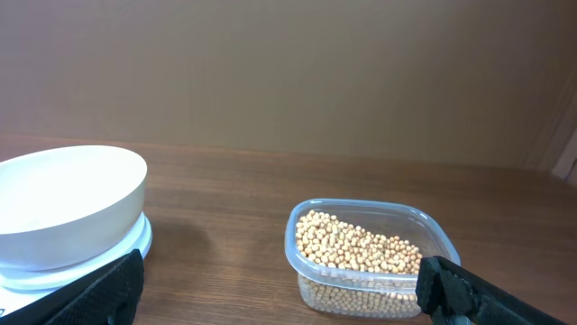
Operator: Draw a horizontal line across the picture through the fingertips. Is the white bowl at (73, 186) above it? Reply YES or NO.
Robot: YES.
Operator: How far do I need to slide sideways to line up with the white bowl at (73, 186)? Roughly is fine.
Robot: The lateral move that lines the hand up with the white bowl at (73, 186) is 266 mm left.
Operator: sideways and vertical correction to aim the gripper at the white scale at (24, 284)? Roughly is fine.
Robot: Pointing the fingers straight at the white scale at (24, 284) calls for a shift of 233 mm left and 136 mm down.
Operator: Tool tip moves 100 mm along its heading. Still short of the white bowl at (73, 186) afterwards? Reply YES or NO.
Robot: YES
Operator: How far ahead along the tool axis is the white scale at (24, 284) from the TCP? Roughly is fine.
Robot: To be level with the white scale at (24, 284), the gripper must still advance 116 mm.
